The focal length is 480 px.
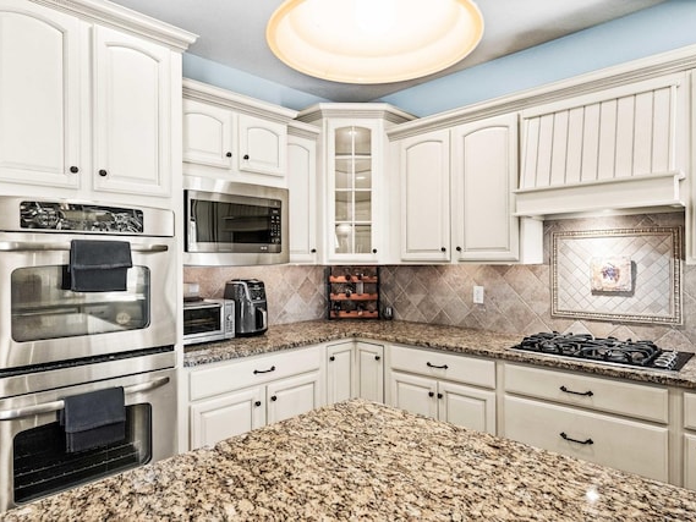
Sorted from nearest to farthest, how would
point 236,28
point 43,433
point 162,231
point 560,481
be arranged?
1. point 560,481
2. point 43,433
3. point 162,231
4. point 236,28

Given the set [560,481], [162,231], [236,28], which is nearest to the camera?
[560,481]

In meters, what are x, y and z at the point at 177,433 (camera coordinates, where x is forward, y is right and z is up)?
(2.23, -0.79, -0.80)

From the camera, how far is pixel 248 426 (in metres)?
2.55

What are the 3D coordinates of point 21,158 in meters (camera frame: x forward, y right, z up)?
(1.82, -1.23, 0.39)

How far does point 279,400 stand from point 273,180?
1.30m

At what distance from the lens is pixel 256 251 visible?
282cm

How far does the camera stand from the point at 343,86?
357 centimetres

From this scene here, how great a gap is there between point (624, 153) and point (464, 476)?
1.92 m

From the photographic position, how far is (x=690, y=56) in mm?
2059

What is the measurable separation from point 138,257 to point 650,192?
2.29 m

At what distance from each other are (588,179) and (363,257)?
1.47 meters

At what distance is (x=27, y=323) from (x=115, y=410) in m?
0.48

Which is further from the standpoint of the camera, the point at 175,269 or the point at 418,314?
the point at 418,314

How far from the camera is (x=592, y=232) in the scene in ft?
8.61

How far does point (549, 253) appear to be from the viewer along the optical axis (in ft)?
9.22

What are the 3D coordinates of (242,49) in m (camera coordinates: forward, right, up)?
(2.97, -0.65, 1.31)

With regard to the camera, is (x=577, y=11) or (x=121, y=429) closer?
(x=121, y=429)

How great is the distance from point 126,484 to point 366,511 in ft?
1.59

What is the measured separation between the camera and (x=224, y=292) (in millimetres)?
2998

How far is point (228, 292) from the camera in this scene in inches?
115

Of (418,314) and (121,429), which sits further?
(418,314)

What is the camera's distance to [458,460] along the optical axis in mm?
1035
